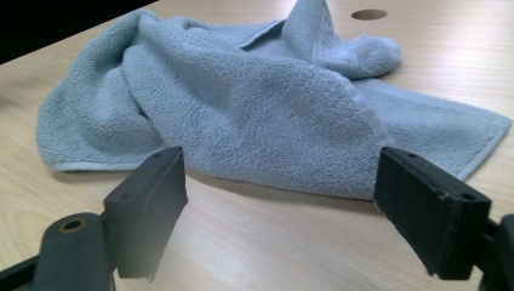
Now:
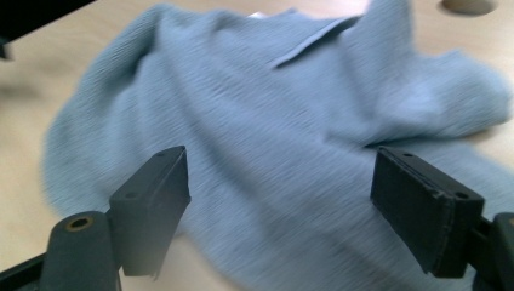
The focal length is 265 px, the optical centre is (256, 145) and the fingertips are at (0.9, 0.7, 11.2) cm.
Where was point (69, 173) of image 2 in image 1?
[63, 135]
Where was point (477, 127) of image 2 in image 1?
[382, 67]
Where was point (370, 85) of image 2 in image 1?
[304, 43]
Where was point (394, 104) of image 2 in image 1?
[323, 54]
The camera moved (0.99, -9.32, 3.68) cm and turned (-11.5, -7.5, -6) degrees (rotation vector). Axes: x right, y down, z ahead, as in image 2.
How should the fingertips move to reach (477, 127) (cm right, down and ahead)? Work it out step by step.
Match in image 1: (382, 67)
Lens distortion: small
Corrected for the turn = (382, 67) rotated by (11.5, 7.5, 6) degrees = (453, 14)
Shift in y = 14 - 127 = -113 px
Pixels from centre = 14 - 145 = -131 px
Depth = (focal length × move down - pixels from centre × move ahead) / shift = (265 × (-9.32) - (-131) × 3.68) / (-113) = (-2469.8 - (-482.08)) / (-113) = -1987.72 / (-113) = 17.6 cm
Right of the camera = (x - centre x) × depth / focal length = (477 - 256) × 17.6 / 265 = 14.7 cm
Down from the camera = (y - centre y) × depth / focal length = (127 - 145) × 17.6 / 265 = -1.2 cm
From the fingertips = (right, down, depth) - fingertips = (14.7, -1.2, 17.6) - (0.9, 0.7, 11.2) = (13.8, -1.9, 6.4) cm
Would the fingertips close on that exact spot? no
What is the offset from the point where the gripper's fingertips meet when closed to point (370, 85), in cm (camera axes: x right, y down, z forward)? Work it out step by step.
Match in image 1: (304, 43)
Lens distortion: small
Corrected for the turn = (304, 43) rotated by (11.5, 7.5, 6) degrees = (363, -21)
Shift in y = -21 - 85 = -106 px
Pixels from centre = -21 - 145 = -166 px
Depth = (focal length × move down - pixels from centre × move ahead) / shift = (265 × (-9.32) - (-166) × 3.68) / (-106) = (-2469.8 - (-610.88)) / (-106) = -1858.92 / (-106) = 17.5 cm
Right of the camera = (x - centre x) × depth / focal length = (370 - 256) × 17.5 / 265 = 7.5 cm
Down from the camera = (y - centre y) × depth / focal length = (85 - 145) × 17.5 / 265 = -4.0 cm
From the fingertips = (right, down, depth) - fingertips = (7.5, -4.0, 17.5) - (0.9, 0.7, 11.2) = (6.6, -4.7, 6.3) cm
Would the fingertips close on that exact spot? no
